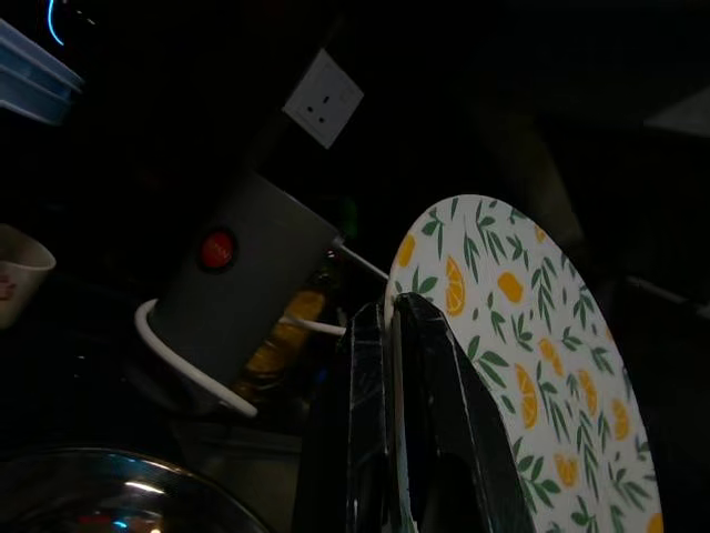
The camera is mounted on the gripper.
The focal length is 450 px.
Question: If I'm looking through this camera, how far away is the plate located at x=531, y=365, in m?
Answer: 0.180 m.

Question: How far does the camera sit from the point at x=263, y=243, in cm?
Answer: Depth: 43.7 cm.

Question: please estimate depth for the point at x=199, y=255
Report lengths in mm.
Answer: Around 448 mm.

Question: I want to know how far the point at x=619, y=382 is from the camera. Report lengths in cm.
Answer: Approximately 21.3 cm.

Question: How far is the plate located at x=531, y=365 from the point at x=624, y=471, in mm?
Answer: Straight line: 64 mm.

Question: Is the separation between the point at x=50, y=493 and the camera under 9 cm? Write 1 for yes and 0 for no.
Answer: 0

